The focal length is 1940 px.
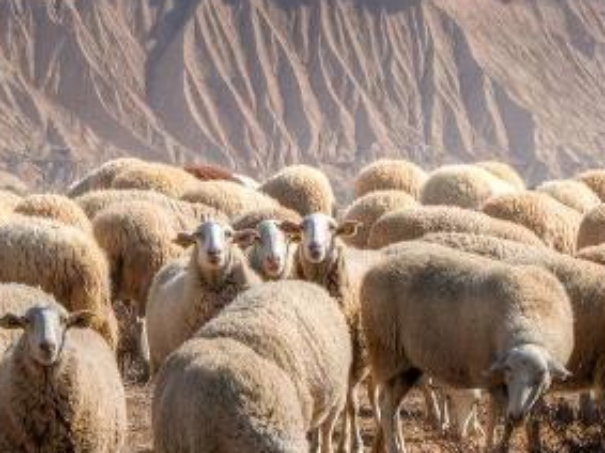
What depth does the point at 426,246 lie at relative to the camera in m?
15.6

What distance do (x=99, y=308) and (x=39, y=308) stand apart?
21.0ft

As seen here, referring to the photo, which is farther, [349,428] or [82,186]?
[82,186]

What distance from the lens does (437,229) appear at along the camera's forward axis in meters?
19.6

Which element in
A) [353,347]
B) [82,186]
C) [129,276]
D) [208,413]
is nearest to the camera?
[208,413]

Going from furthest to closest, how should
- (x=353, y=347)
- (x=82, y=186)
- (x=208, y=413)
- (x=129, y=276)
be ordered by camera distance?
(x=82, y=186), (x=129, y=276), (x=353, y=347), (x=208, y=413)

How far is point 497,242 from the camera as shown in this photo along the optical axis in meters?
16.8

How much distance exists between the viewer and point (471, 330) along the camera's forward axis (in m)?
14.1

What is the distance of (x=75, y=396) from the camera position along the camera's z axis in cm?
1083

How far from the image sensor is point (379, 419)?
15.1m

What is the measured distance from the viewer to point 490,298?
555 inches

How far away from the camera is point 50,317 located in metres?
10.7

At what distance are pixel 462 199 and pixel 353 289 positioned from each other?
450 inches

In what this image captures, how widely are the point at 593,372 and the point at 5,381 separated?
573cm

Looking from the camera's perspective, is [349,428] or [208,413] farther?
[349,428]

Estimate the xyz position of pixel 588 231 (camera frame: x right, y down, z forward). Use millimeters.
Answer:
(3090, 60, 21094)

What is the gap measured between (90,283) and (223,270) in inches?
121

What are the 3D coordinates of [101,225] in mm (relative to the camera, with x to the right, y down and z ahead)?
(-2052, -10, 19736)

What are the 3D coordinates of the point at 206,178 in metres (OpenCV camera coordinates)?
(-1.46, -0.73, 29.38)

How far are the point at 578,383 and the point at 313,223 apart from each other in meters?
2.41

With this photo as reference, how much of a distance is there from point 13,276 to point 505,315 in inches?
202

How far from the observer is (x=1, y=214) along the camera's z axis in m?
20.6
